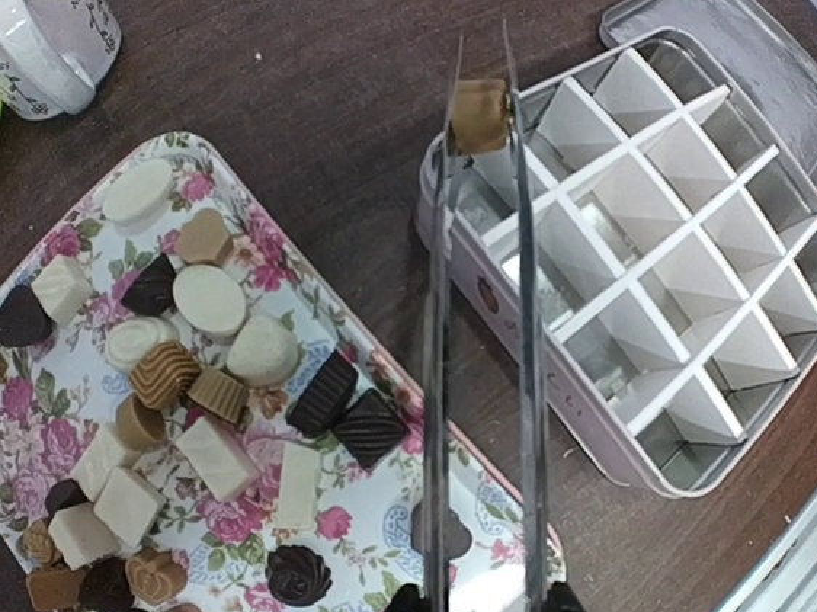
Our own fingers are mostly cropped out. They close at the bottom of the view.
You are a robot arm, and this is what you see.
The gripper's remaining advance to be level with the tan chocolate @ x=166, y=372 is 9 centimetres.
The forward distance from the fingertips along the gripper's pointing direction to the flowered tray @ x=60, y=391 is 9 centimetres.
The gripper is lined up with the tan chocolate @ x=166, y=372 once it moves 13 centimetres left and 1 centimetre up.
